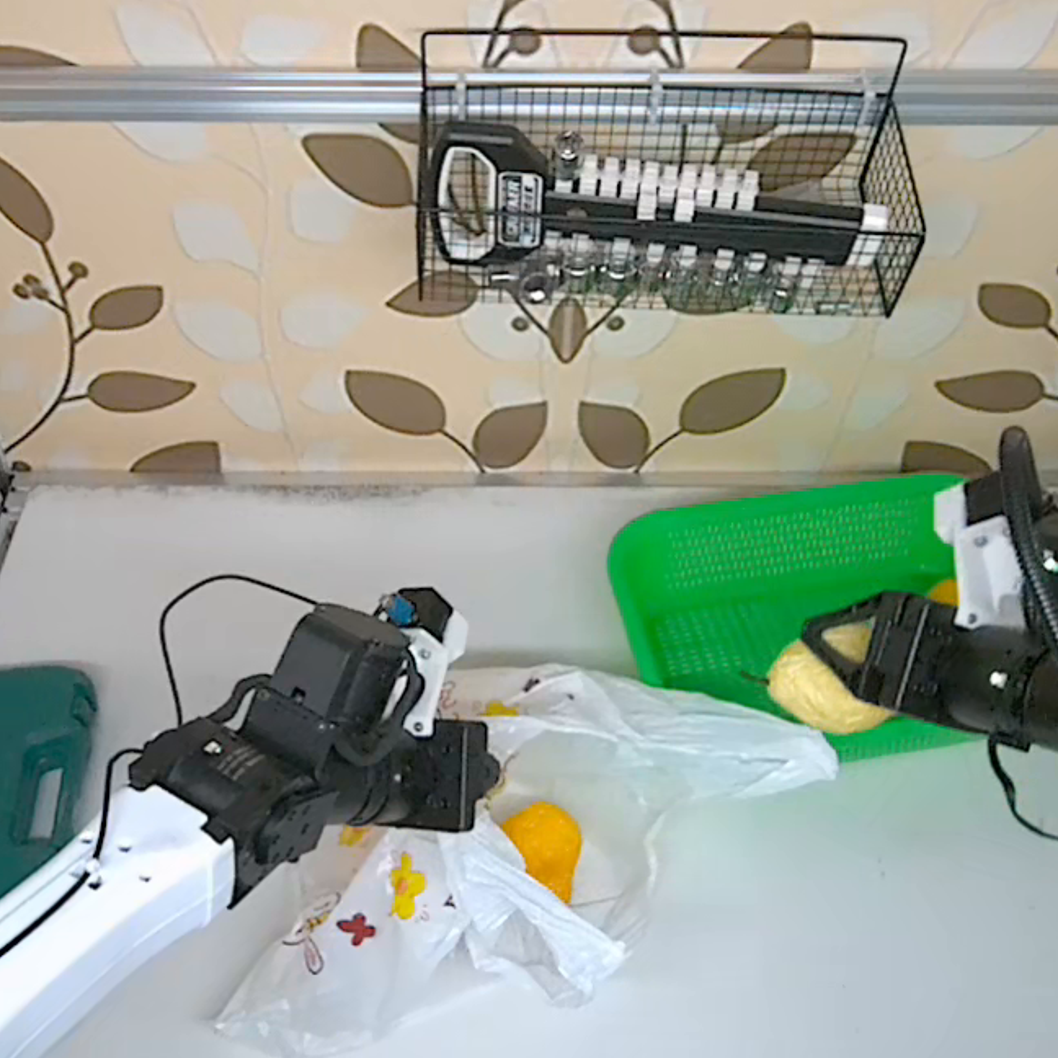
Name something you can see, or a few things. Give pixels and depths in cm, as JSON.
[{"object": "black white tool set", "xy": [502, 193], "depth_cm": 85.5}]
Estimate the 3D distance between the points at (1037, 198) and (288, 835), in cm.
85.6
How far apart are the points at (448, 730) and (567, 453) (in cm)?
60.1
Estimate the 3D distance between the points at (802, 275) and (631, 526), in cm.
27.9
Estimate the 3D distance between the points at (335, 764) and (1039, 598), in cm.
37.2
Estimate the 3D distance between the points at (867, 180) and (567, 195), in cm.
30.2
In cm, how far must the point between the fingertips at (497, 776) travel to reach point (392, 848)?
8.4
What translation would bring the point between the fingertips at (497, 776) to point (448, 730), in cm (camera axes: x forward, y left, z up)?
-9.5, 3.0, 4.1
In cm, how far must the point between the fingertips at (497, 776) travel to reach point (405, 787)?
12.9
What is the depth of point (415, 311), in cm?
110.6
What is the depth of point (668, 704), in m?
0.897
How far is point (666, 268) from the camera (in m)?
0.901
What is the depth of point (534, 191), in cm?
84.9
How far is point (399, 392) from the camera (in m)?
1.193
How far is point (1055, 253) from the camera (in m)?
1.071
